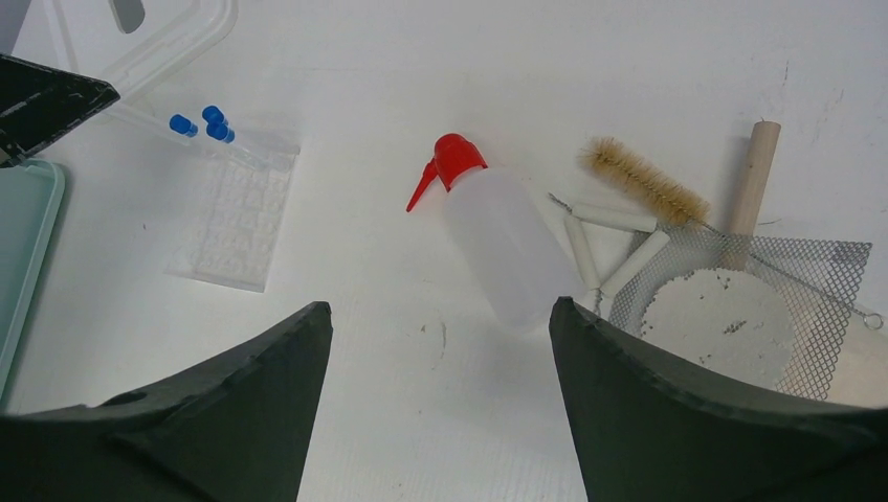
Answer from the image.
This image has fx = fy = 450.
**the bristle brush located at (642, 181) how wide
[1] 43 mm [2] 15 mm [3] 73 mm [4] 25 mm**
4

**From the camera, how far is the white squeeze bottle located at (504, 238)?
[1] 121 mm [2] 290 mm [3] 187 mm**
2

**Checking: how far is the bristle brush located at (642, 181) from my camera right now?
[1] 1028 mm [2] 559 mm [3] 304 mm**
3

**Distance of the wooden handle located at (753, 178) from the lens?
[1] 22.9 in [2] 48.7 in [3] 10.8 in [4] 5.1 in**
3

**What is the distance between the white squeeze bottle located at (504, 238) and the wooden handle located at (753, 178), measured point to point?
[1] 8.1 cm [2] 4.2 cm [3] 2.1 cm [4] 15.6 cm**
4

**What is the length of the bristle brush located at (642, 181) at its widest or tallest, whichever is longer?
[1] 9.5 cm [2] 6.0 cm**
1

